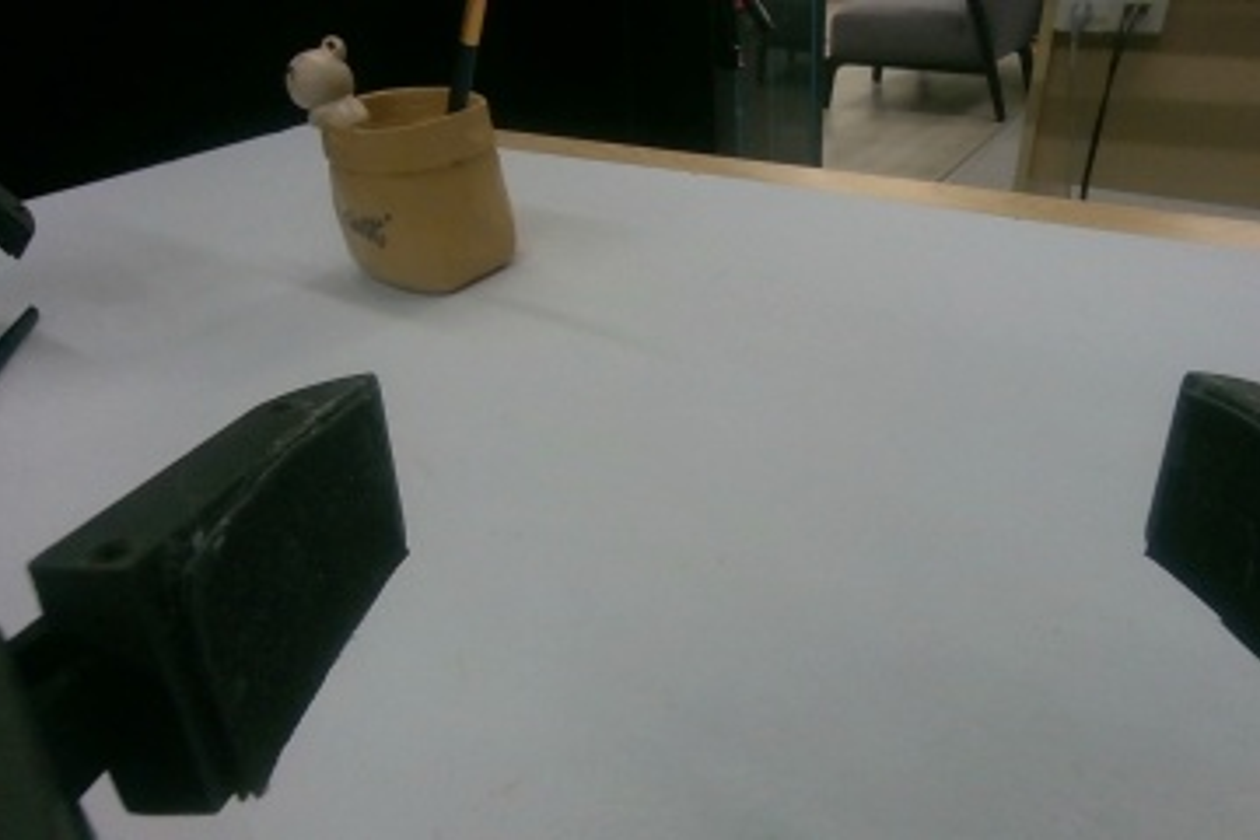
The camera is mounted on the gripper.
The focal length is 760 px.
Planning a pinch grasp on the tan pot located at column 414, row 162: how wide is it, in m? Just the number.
0.074
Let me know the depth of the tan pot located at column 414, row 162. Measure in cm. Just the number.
32.2
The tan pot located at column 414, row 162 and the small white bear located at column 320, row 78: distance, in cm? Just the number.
5.5
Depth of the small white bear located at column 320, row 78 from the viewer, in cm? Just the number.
32.3
